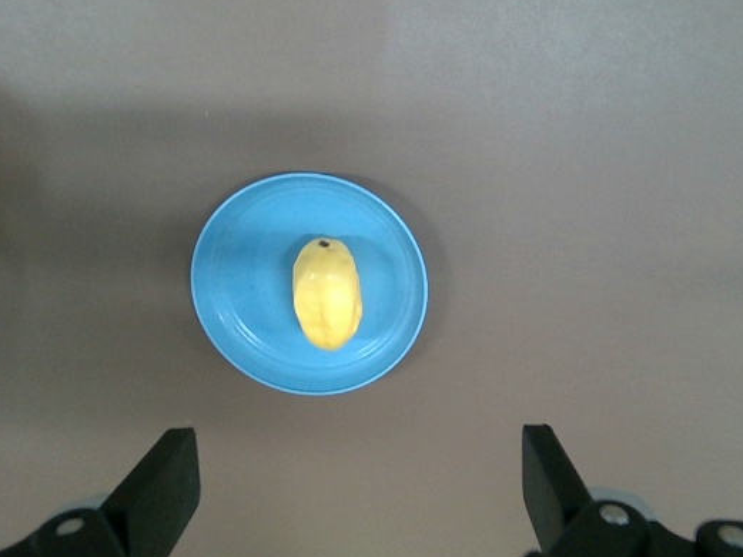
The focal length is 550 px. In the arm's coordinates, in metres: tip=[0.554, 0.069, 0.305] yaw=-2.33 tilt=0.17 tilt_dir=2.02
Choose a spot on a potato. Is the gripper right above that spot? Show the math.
Potato: pixel (325, 295)
Spot straight below the gripper: (400, 215)
Error right in the image ≈ -0.054 m
Error up in the image ≈ -0.050 m
Image right, in the arm's axes = (cos(yaw), sin(yaw)) = (cos(-2.33), sin(-2.33)) = (-0.688, -0.725)
Image up, in the arm's axes = (-sin(yaw), cos(yaw)) = (0.725, -0.688)
Move = error right × image right + error up × image up = -0.054 × (-0.688, -0.725) + (-0.050) × (0.725, -0.688) = (0.001, 0.074) m
Target = tip + move = (0.554, 0.069) + (0.001, 0.074) = (0.555, 0.143) m
Length of the move = √(0.001² + 0.074²) = 0.074 m
Lined up (within 0.02 m)? 0.074 ≥ 0.02, so no
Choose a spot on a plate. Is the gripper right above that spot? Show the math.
Plate: pixel (244, 305)
Spot straight below the gripper: (400, 215)
Error right in the image ≈ -0.137 m
Error up in the image ≈ -0.084 m
Image right, in the arm's axes = (cos(yaw), sin(yaw)) = (cos(-2.33), sin(-2.33)) = (-0.688, -0.725)
Image up, in the arm's axes = (-sin(yaw), cos(yaw)) = (0.725, -0.688)
Move = error right × image right + error up × image up = -0.137 × (-0.688, -0.725) + (-0.084) × (0.725, -0.688) = (0.033, 0.157) m
Target = tip + move = (0.554, 0.069) + (0.033, 0.157) = (0.587, 0.226) m
Length of the move = √(0.033² + 0.157²) = 0.160 m
Lined up (within 0.02 m)? 0.160 ≥ 0.02, so no
